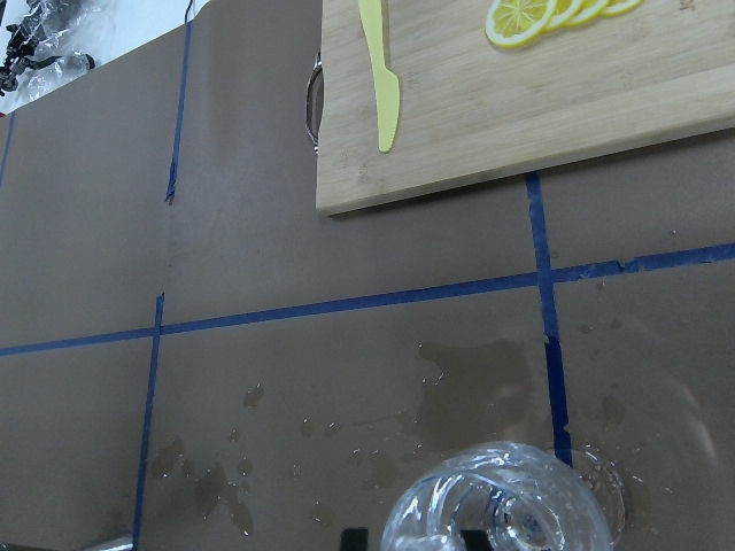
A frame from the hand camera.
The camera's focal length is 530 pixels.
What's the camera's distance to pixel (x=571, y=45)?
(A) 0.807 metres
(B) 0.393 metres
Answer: (B) 0.393 metres
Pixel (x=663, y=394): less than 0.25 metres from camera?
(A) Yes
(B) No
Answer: (B) No
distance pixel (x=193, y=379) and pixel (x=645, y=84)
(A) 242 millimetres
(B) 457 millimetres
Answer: (B) 457 millimetres
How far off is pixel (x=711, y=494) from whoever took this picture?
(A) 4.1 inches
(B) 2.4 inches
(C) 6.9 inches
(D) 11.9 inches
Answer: (D) 11.9 inches
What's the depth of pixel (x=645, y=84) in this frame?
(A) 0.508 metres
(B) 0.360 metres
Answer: (B) 0.360 metres
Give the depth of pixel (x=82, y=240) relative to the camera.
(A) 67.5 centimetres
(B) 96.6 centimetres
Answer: (A) 67.5 centimetres
